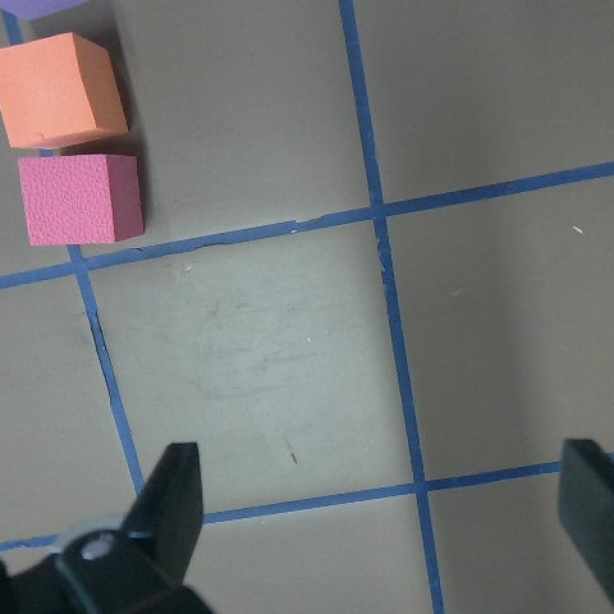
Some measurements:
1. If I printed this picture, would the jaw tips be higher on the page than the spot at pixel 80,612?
Yes
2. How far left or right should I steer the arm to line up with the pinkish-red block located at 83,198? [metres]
0.187 metres to the left
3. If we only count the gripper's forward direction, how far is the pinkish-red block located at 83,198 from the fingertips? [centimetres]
Around 25.5 centimetres
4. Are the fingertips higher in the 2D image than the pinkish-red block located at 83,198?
No
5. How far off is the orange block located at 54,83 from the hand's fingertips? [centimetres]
Around 34.8 centimetres
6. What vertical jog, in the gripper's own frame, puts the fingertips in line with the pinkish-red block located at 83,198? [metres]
0.058 metres up
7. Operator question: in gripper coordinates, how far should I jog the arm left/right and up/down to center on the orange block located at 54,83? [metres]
0.199 metres to the left, then 0.131 metres up
